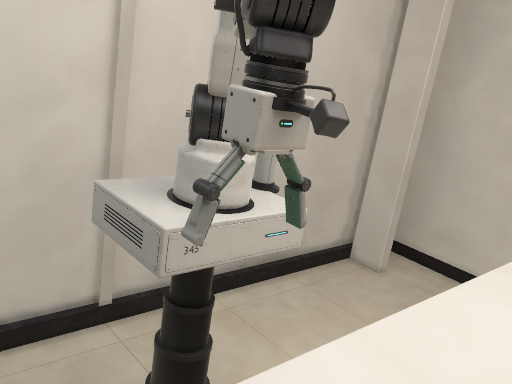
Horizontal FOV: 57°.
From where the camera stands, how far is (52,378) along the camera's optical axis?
1.787 meters

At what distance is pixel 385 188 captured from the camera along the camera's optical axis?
3127 mm

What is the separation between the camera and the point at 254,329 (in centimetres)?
232.2

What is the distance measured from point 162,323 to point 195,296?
11.9cm

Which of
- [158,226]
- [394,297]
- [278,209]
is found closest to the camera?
[158,226]

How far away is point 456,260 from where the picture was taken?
3.301 metres

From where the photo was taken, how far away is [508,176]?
301.2 centimetres

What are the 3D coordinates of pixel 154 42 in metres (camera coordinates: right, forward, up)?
(-0.422, 1.980, 0.622)

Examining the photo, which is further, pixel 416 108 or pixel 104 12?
pixel 416 108

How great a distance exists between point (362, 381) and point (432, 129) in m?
2.852

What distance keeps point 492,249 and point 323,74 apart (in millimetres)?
1613

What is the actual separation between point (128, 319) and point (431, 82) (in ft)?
7.230

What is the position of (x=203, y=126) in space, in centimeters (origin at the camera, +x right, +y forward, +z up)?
(-10.3, 93.7, 12.9)

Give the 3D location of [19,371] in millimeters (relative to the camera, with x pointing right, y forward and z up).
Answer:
(-891, 1795, -676)

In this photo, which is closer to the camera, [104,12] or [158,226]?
[158,226]

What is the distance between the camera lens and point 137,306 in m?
2.269

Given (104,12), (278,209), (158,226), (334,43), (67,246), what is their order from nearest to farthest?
(158,226) < (278,209) < (104,12) < (67,246) < (334,43)

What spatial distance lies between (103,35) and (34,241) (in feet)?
2.812

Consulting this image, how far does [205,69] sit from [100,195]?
130.1cm

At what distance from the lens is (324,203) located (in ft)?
10.212

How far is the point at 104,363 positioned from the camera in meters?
1.913

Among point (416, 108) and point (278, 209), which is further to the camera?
point (416, 108)

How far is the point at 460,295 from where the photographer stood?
4.069 feet
